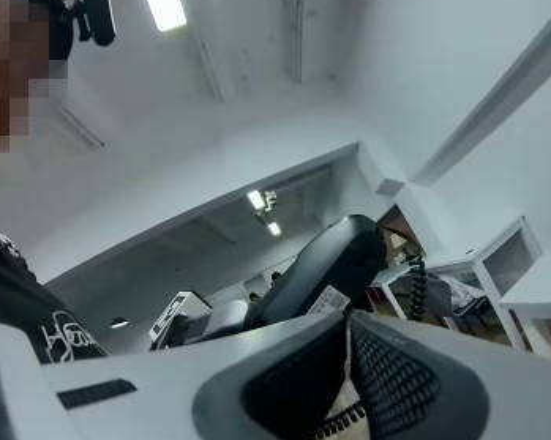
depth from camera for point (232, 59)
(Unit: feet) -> 7.1
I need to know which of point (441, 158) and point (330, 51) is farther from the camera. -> point (330, 51)
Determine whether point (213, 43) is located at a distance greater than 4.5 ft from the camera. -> yes
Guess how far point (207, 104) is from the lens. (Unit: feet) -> 8.2
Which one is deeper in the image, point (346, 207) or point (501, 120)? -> point (346, 207)
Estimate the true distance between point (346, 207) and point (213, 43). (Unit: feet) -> 11.0
